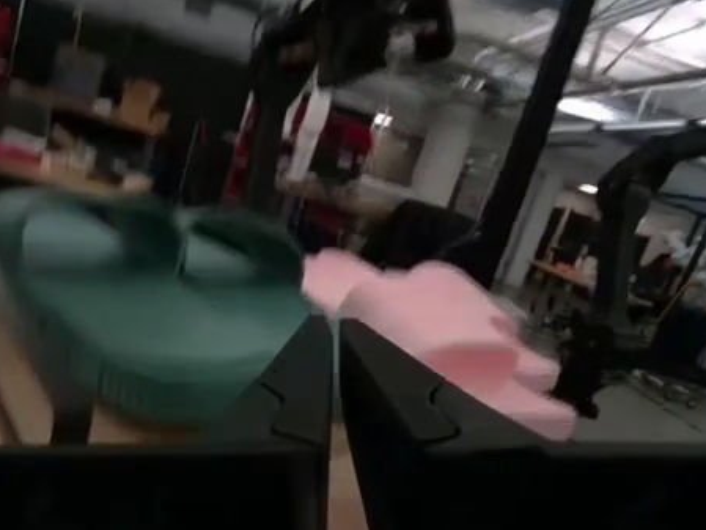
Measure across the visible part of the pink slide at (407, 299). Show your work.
Actual span ≈ 23.9 cm
Edges: (325, 252), (552, 383)
Span in the image = √((552 - 325)² + (383 - 252)²) = 262 px
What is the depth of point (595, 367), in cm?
85.7
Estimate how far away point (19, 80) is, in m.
4.793
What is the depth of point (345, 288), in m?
0.430
